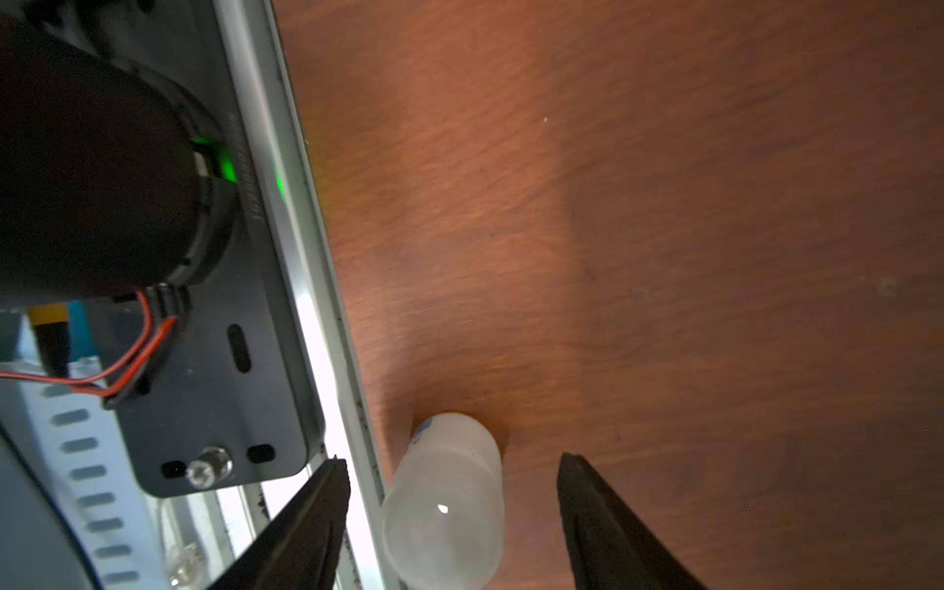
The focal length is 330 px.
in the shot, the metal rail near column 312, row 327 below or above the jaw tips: above
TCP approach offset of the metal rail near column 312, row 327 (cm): 3.4
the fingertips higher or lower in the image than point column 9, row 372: lower
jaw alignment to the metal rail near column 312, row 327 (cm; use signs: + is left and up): (+5.2, +2.7)
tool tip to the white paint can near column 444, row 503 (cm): 1.1
